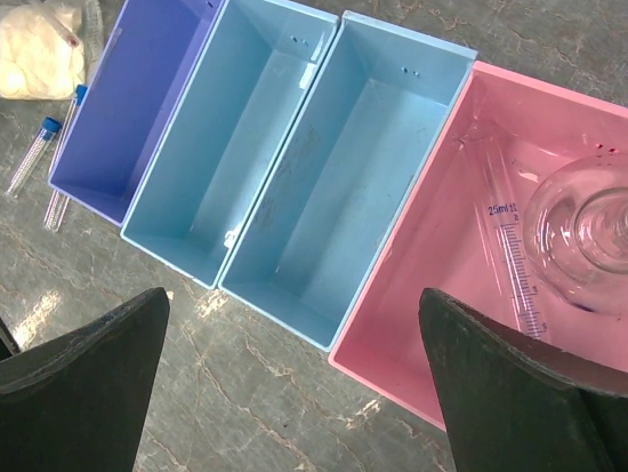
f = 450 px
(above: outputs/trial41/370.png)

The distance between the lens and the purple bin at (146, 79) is 329 millimetres.
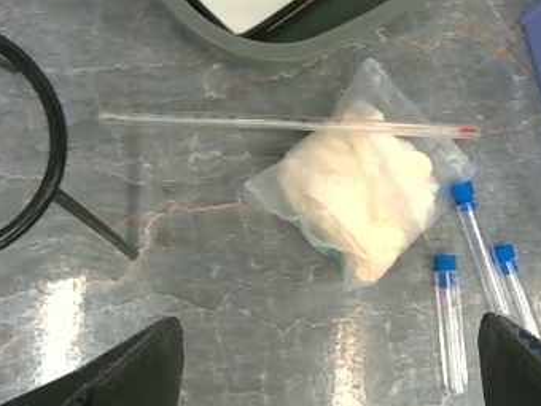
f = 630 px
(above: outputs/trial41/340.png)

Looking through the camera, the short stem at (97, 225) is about 261 millimetres away.
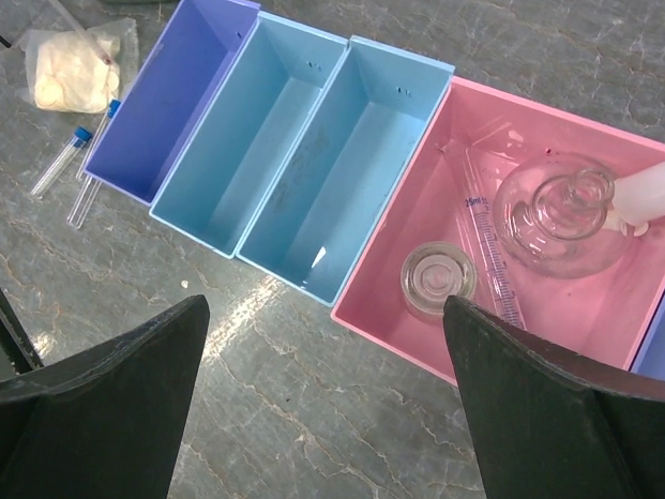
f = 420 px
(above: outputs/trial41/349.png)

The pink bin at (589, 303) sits 278 millimetres from the camera.
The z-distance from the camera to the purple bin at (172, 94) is 355 millimetres.
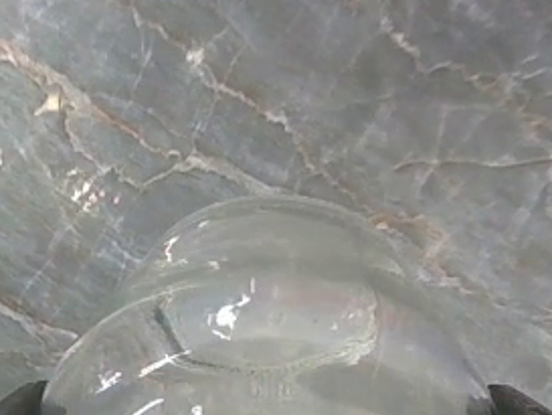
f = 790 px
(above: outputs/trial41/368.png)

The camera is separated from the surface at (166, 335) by 121 millimetres.
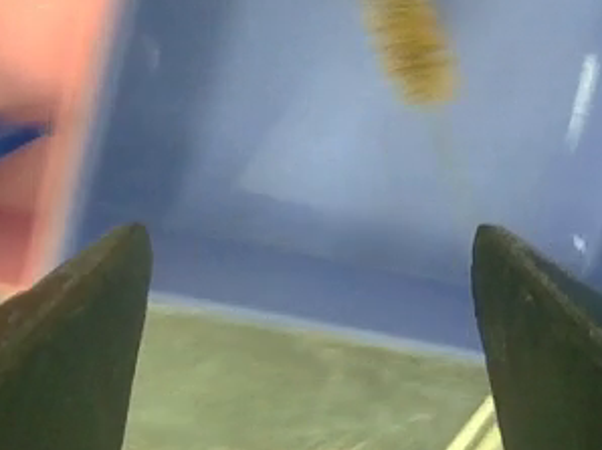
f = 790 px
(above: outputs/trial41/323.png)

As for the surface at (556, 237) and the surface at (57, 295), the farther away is the surface at (556, 237).
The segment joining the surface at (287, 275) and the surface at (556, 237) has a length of 125 millimetres.
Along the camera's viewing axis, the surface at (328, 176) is 317 millimetres out.
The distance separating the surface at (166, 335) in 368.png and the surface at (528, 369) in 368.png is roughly 167 millimetres.
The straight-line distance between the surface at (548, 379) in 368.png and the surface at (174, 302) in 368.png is 172 millimetres.
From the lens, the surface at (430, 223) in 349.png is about 314 millimetres away.
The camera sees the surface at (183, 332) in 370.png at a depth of 337 millimetres.
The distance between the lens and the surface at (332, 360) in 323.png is 351 millimetres.
